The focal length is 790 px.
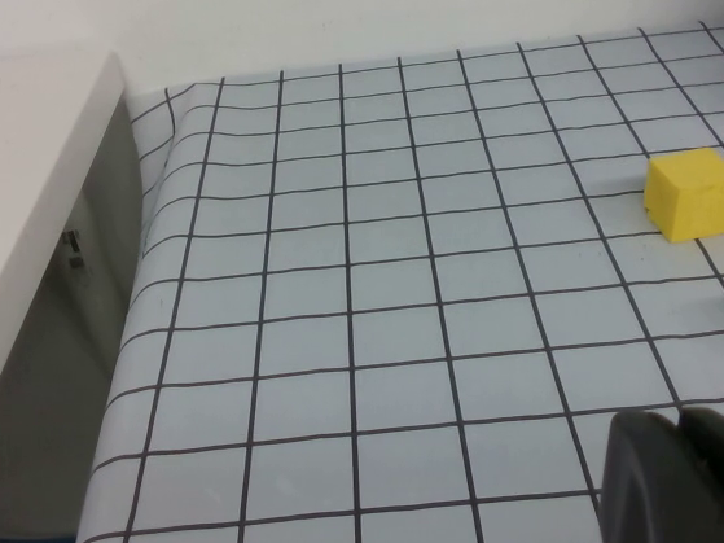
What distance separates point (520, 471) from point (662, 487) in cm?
25.7

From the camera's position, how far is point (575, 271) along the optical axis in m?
0.432

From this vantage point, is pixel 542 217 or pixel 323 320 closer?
pixel 323 320

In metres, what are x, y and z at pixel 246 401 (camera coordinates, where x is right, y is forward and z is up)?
(-0.056, 0.383, -0.063)

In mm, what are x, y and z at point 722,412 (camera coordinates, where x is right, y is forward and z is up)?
(159, 350, -62)

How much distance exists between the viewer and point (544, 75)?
611mm

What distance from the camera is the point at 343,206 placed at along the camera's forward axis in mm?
503

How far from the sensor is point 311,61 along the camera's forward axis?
2.185ft

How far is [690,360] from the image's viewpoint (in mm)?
374

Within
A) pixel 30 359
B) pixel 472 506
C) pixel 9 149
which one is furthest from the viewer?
pixel 30 359

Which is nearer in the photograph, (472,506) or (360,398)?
(472,506)

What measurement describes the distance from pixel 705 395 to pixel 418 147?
0.266 meters

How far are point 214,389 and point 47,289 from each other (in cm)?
40.2

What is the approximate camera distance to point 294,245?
1.560 feet

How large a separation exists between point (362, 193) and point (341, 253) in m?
0.063

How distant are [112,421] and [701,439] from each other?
0.331m

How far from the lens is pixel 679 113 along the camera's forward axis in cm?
54.7

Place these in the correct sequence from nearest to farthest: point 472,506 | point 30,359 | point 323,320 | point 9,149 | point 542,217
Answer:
point 472,506
point 323,320
point 542,217
point 9,149
point 30,359

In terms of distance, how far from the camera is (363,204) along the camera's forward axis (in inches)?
19.81

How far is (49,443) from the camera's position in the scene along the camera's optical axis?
0.890 meters

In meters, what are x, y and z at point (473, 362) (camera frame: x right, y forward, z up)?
(0.055, 0.388, -0.045)

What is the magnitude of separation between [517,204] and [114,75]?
14.06 inches
